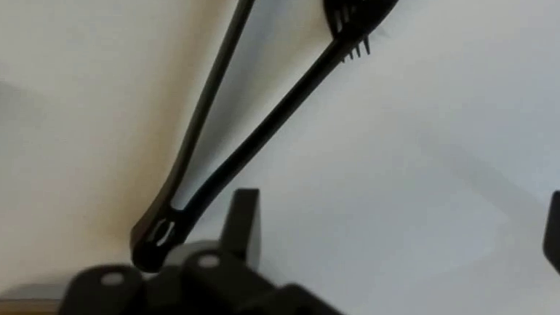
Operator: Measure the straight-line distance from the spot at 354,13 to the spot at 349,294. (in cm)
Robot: ~22.0 cm
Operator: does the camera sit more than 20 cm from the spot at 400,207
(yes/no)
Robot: yes
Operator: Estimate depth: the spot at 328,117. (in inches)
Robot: ~12.9 in
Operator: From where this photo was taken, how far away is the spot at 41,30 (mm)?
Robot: ~255 mm
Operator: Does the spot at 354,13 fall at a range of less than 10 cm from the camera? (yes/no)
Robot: no
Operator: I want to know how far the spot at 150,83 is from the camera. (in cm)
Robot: ~28.3 cm
